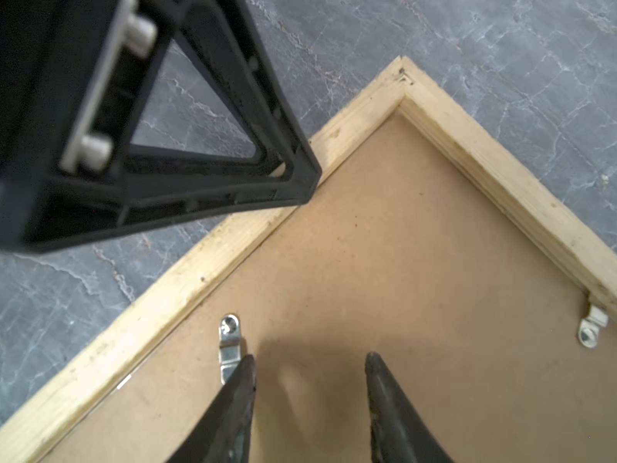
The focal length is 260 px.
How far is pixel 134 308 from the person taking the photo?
0.317 ft

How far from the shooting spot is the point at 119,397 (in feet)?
0.334

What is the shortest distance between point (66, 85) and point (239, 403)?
82 millimetres

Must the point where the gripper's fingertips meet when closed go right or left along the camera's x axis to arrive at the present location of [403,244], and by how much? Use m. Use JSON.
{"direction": "right", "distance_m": 0.041}

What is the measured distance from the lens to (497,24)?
0.471ft

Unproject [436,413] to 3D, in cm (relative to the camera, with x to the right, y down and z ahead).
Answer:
(5.0, 6.6, 10.3)

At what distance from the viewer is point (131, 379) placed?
0.103 meters

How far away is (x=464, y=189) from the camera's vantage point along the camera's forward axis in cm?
11.6

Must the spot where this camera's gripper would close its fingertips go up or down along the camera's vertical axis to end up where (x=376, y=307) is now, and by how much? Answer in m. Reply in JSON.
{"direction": "up", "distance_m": 0.018}

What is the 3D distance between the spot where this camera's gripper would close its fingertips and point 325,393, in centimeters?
1.6

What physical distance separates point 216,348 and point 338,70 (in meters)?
0.136

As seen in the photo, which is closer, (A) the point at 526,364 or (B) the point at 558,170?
(A) the point at 526,364

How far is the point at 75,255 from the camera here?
0.378 ft

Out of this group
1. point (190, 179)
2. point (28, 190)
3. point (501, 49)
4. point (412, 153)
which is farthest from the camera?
point (501, 49)

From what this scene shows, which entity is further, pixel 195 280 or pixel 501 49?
pixel 501 49

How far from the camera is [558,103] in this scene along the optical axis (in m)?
0.137

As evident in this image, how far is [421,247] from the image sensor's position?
0.369ft

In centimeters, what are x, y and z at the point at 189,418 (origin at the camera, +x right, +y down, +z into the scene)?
(-4.5, 6.6, 10.2)

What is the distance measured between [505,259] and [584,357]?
0.153 ft

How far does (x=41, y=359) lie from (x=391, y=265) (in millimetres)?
148

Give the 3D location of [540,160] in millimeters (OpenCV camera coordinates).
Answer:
(119, -34, 131)

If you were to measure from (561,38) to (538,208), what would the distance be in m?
0.114

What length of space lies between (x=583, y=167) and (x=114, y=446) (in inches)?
9.45

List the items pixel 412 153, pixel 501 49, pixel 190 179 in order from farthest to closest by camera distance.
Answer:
1. pixel 501 49
2. pixel 412 153
3. pixel 190 179

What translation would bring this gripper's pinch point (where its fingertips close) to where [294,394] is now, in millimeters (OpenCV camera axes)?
(-5, 12, 8)

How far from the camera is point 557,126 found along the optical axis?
0.443 feet

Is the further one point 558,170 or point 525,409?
point 558,170
